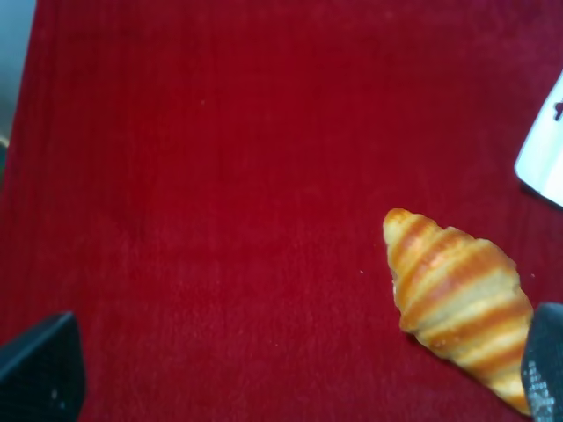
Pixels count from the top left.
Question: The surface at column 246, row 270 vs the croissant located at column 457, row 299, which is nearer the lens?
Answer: The croissant located at column 457, row 299 is the nearer one.

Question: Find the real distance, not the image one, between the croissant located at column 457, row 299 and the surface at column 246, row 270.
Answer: Around 0.146 m, point to point.

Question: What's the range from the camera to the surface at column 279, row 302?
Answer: The surface at column 279, row 302 sits about 0.375 m away.

